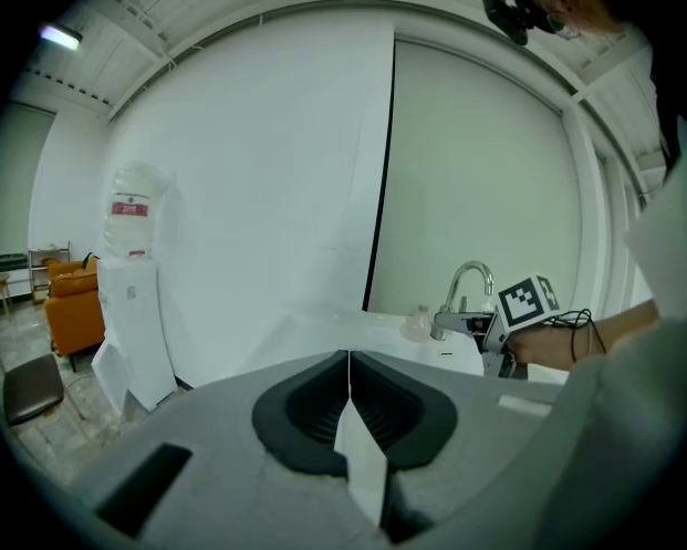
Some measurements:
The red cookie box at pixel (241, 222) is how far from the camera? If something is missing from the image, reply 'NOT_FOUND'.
NOT_FOUND

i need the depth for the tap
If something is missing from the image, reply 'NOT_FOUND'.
17.4 inches

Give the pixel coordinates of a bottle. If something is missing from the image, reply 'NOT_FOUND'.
(420, 322)

